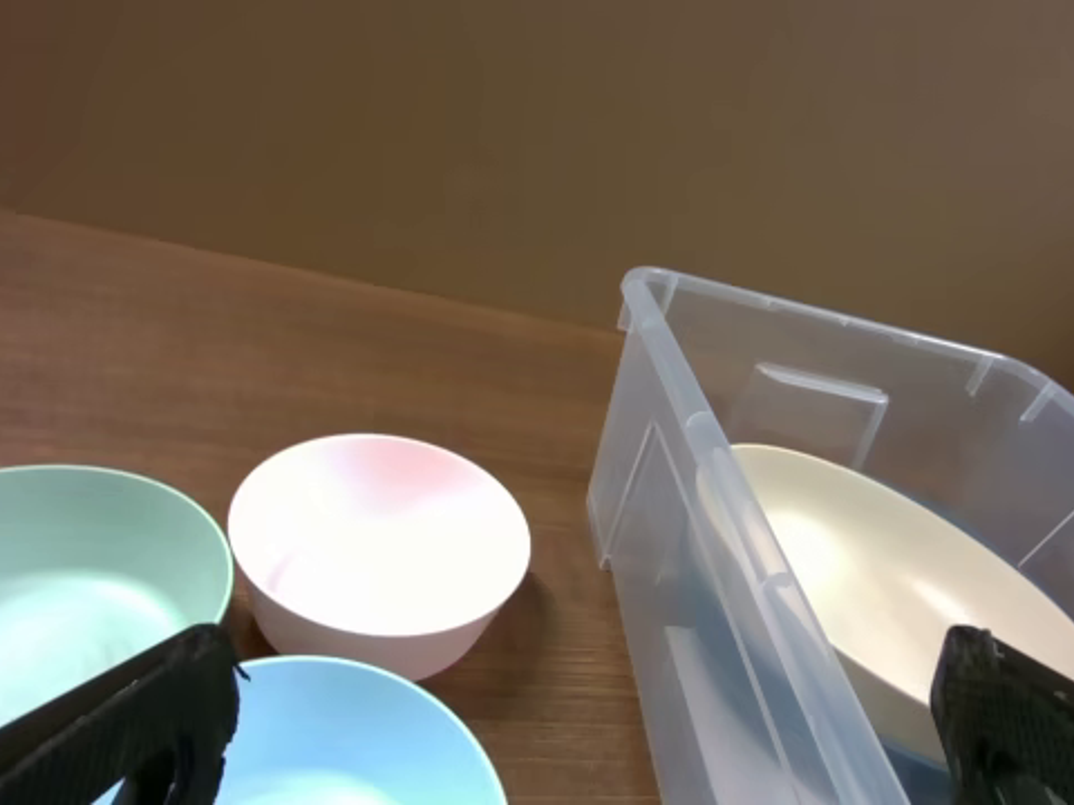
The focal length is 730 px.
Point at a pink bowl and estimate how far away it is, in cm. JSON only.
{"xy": [377, 528], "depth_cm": 34.4}
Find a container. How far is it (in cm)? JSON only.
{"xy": [750, 367], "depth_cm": 41.9}
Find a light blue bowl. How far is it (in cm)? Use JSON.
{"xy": [347, 739], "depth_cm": 23.9}
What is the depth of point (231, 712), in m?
0.10
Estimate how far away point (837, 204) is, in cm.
61.6
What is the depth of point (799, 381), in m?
0.42
